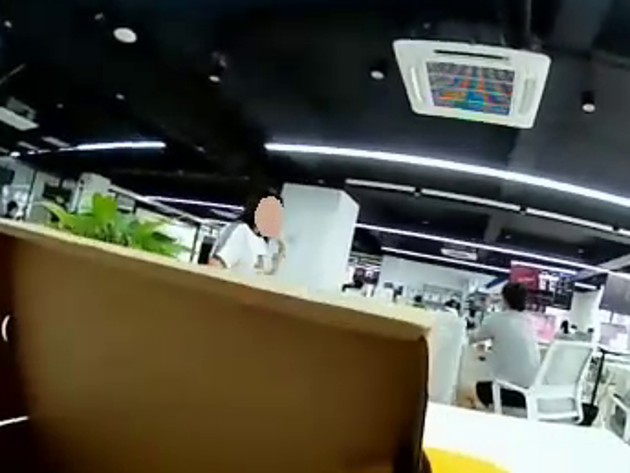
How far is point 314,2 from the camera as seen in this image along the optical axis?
2.18 m

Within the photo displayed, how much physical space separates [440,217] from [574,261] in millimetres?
1849

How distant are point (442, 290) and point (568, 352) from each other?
102.61 inches

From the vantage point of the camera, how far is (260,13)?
2362 millimetres

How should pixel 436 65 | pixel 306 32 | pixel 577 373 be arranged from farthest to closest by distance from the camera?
pixel 306 32, pixel 436 65, pixel 577 373

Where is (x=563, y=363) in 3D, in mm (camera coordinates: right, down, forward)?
(1417, 731, 1807)

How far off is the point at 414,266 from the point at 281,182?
6.724 ft

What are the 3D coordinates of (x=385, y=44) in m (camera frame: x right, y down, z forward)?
(0.427, -1.347, 2.431)

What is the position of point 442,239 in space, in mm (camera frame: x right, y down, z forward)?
(1521, 22, 4456)

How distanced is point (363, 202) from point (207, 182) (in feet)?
6.91

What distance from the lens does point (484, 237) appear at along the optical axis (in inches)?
173.91

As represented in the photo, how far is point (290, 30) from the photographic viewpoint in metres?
2.50

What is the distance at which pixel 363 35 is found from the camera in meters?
2.39

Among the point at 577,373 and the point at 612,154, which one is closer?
the point at 577,373

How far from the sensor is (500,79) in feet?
6.84

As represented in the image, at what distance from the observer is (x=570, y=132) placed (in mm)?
2694

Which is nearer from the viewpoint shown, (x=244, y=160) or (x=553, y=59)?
(x=553, y=59)

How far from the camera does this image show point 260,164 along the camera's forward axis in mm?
4929

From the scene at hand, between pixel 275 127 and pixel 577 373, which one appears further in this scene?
pixel 275 127

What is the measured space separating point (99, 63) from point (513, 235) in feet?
16.80

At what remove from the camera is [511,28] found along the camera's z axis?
6.125 feet

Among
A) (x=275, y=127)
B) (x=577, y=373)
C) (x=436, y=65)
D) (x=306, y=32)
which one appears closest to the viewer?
(x=577, y=373)

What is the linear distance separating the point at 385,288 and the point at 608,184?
289.5 cm
